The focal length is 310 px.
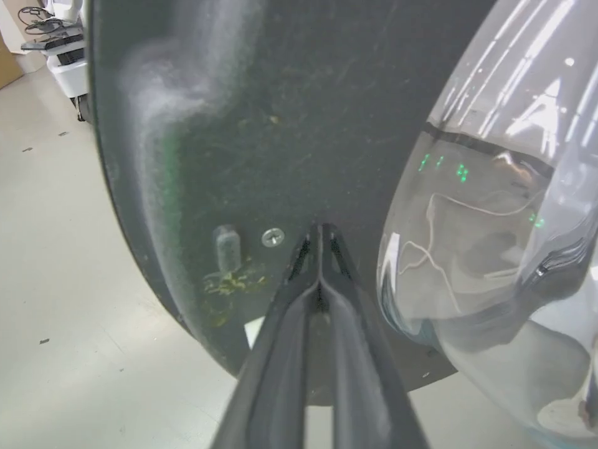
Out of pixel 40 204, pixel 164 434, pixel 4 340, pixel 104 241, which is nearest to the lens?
pixel 164 434

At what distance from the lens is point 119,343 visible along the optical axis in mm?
690

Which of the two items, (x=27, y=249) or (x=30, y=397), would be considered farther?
(x=27, y=249)

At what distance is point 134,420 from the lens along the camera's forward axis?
573 millimetres

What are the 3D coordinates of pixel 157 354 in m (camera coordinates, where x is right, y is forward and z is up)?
(-0.295, 0.660, -0.271)

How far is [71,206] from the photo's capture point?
1078mm

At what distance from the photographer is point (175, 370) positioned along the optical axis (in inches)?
24.87

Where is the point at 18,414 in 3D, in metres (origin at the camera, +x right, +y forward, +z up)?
(-0.546, 0.610, -0.369)

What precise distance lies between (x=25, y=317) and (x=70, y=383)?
26.2 cm

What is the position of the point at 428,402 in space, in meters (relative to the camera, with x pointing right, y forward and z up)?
(0.224, 0.508, -0.310)

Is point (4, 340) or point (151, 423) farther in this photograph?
point (4, 340)

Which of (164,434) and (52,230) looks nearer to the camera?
(164,434)

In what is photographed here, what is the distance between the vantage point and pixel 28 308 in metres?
0.796

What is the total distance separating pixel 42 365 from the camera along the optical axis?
2.227 ft

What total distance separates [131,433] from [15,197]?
1.094 m

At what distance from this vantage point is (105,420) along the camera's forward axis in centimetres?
58.1

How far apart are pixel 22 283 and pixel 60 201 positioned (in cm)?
35.7

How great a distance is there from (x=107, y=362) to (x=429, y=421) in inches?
25.28

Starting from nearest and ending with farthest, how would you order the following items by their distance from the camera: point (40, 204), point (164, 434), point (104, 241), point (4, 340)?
point (164, 434) < point (4, 340) < point (104, 241) < point (40, 204)

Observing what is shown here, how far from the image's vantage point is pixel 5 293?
85.2 centimetres

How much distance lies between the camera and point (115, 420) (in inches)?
22.80

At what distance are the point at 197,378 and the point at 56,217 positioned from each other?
0.820 m

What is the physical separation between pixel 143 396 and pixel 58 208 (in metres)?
0.813
